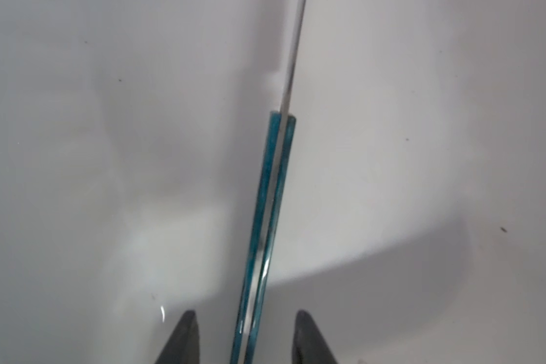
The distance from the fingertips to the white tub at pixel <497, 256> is 11.6 centimeters.
